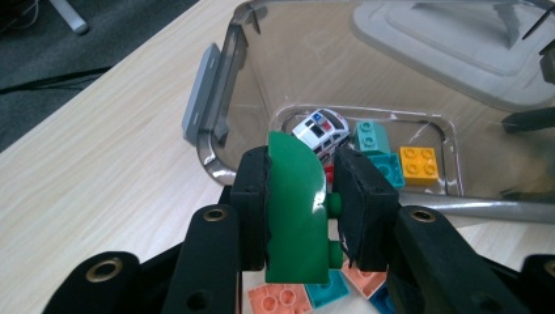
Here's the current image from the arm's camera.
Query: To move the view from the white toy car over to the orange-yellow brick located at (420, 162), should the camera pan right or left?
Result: right
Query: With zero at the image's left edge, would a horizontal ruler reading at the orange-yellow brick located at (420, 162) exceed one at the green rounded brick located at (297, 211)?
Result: yes
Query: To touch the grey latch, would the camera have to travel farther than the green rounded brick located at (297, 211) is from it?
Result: yes
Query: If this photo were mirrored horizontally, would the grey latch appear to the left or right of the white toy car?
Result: right
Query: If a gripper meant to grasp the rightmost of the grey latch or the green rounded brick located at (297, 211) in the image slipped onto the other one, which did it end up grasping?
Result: the grey latch
